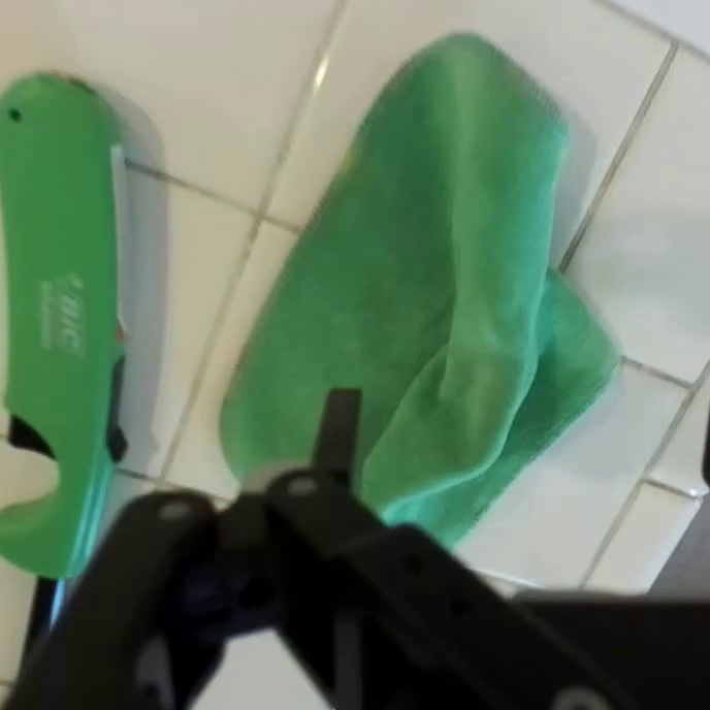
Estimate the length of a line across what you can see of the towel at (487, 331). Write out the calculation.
Real span ≈ 13.2 cm
Edges: (303, 230), (600, 394)
Apparent span = √((600 - 303)² + (394 - 230)²) = 339 px
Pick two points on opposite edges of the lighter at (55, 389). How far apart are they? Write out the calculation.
Real span ≈ 17.9 cm
Edges: (55, 580), (57, 76)
Apparent span = √((57 - 55)² + (580 - 76)²) = 504 px
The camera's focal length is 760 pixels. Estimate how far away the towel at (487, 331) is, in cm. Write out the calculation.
Depth = focal length × real span / apparent span = 760 × 13.2 / 339 = 29.6 cm
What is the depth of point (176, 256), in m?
0.264
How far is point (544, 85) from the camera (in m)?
0.263
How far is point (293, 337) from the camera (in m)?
0.277
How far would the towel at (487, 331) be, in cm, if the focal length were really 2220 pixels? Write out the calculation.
Depth = focal length × real span / apparent span = 2220 × 13.2 / 339 = 86.4 cm
